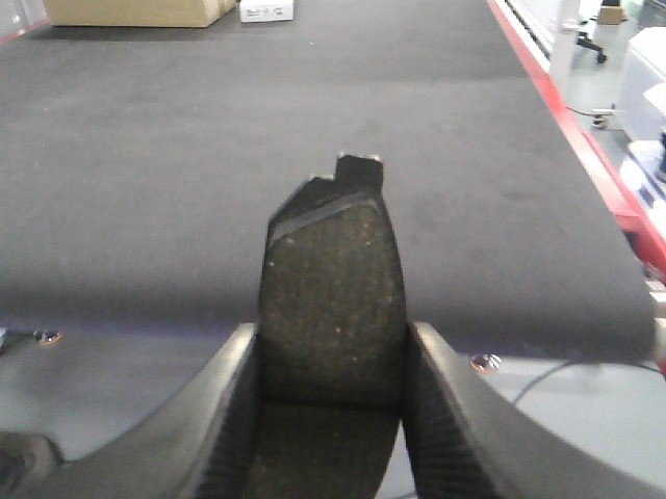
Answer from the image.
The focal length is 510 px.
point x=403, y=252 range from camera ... 54.7 cm
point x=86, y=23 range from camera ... 134.3 cm
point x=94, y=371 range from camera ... 152.0 cm
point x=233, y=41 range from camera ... 120.4 cm
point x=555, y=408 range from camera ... 139.3 cm
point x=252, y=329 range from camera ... 11.1 cm
